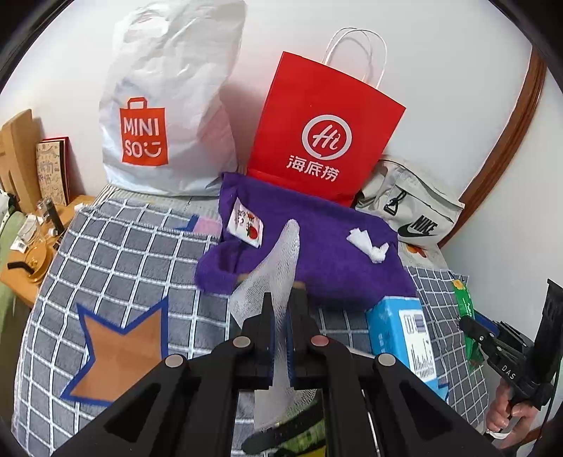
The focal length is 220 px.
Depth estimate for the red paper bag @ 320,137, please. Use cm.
32.5 cm.
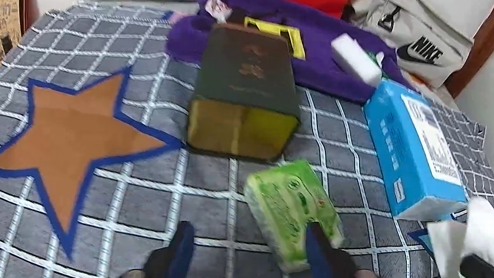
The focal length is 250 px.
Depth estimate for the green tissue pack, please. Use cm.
17.2 cm.
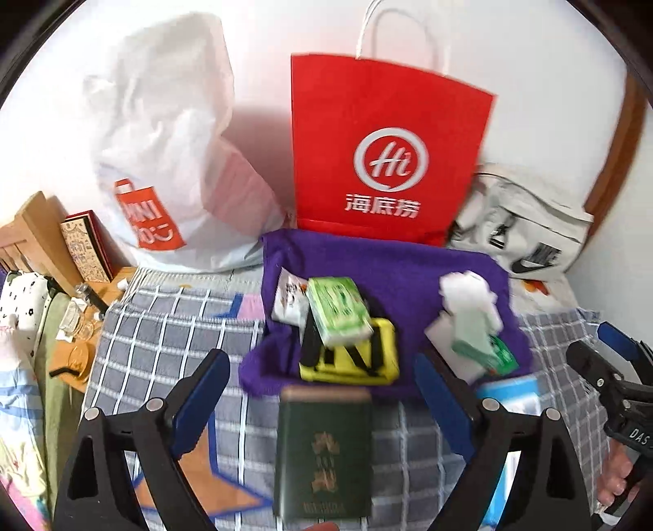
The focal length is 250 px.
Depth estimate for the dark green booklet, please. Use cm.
16.7 cm.
